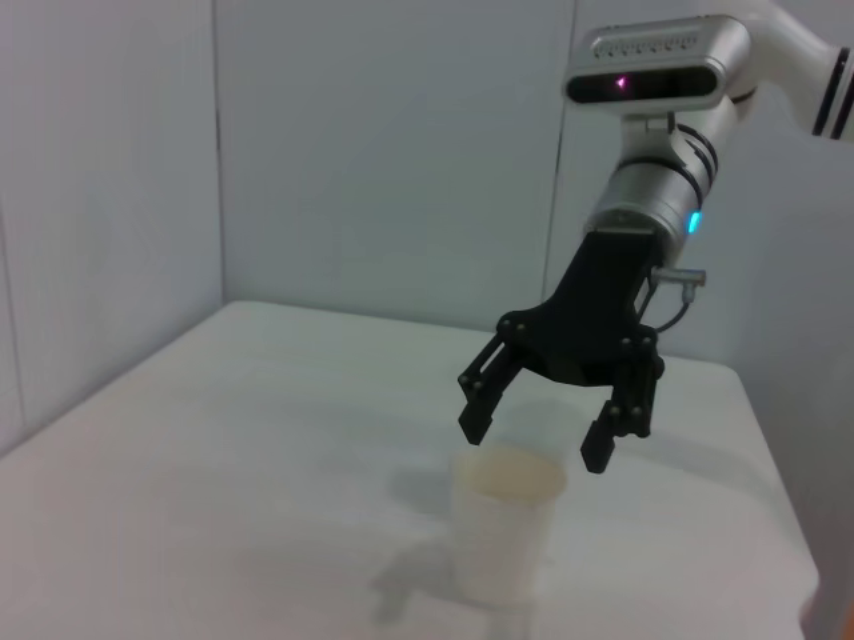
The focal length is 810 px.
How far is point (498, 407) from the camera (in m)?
0.744
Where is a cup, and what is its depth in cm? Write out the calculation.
Position in the image: (490, 546)
Edge pixels: (509, 447), (509, 606)
Span in pixels = 606 - 447 = 159 px
Real span ~ 9.4 cm
Depth = focal length * real span / span in pixels = 810 * 9.4 / 159 = 47.9 cm
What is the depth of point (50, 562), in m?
0.496
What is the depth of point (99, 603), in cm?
46.6
